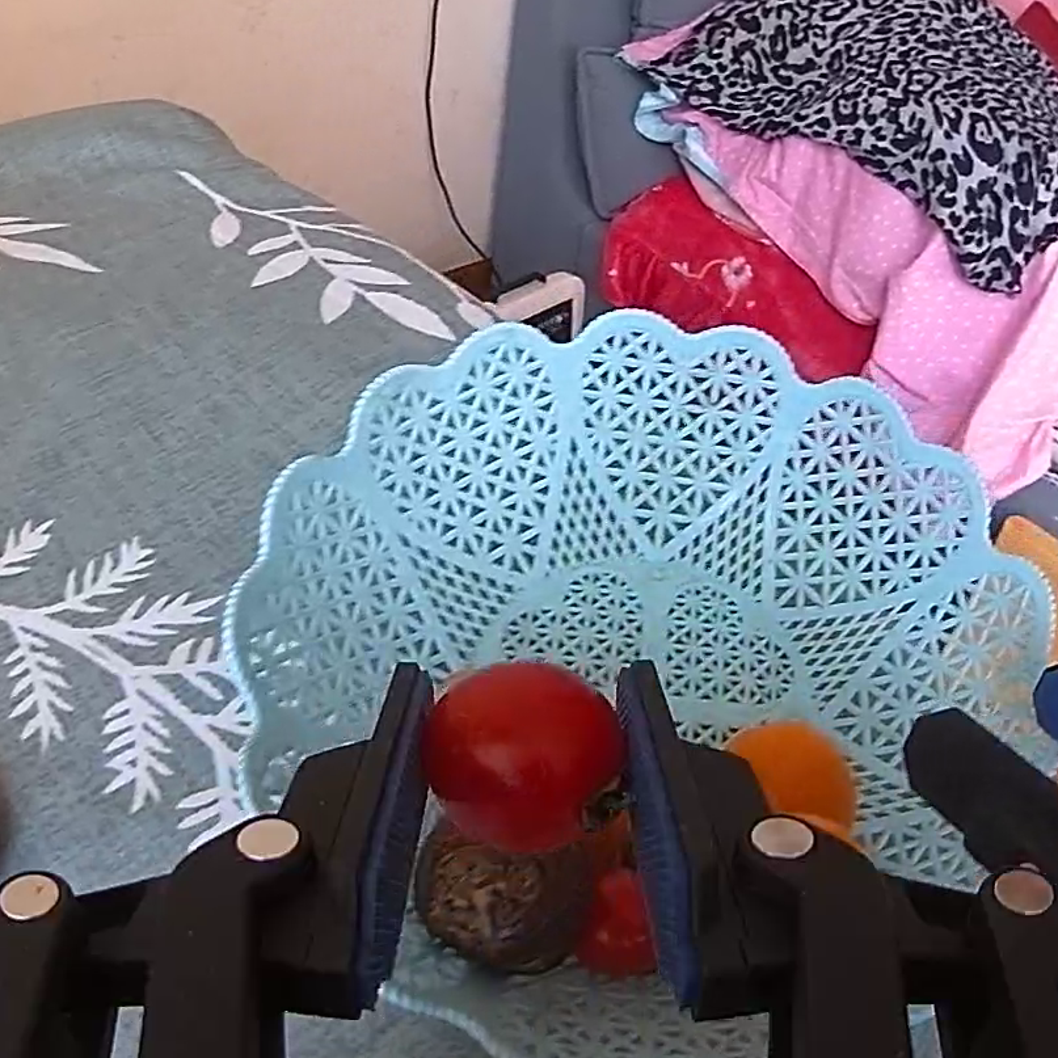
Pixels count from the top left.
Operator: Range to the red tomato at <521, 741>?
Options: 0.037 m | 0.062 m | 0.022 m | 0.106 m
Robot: 0.106 m
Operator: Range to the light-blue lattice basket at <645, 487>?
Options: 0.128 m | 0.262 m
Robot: 0.262 m
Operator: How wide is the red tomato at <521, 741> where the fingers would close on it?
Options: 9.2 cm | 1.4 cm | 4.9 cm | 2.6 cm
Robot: 2.6 cm
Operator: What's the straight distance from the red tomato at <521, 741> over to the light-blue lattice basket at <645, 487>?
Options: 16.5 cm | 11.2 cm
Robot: 16.5 cm
